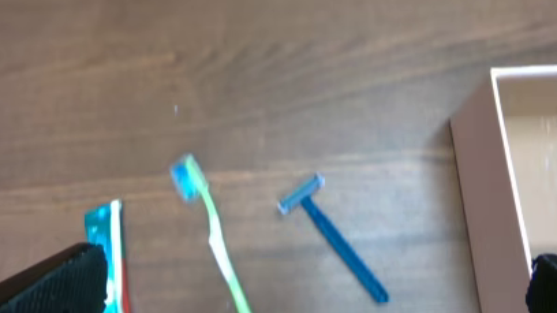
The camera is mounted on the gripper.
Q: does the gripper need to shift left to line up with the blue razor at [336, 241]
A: No
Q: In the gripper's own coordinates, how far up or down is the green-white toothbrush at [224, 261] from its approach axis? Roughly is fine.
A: Down by 0.20 m
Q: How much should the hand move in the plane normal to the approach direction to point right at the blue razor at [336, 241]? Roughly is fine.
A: Right by 0.02 m, down by 0.18 m
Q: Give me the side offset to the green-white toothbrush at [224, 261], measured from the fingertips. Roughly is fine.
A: Left by 0.07 m
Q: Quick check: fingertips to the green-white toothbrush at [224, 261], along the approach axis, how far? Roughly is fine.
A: 0.20 m
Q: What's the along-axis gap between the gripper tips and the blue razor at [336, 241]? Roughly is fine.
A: 0.21 m
